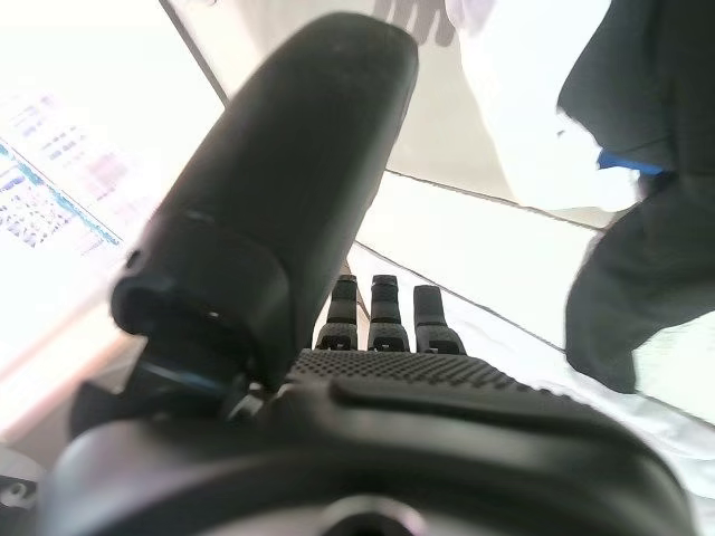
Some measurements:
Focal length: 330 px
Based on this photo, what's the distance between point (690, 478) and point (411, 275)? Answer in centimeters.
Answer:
57.5 centimeters
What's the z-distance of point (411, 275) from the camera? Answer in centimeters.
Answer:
86.0 centimeters
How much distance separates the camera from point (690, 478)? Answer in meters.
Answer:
0.498 meters
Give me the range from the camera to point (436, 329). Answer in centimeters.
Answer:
12.6 centimeters
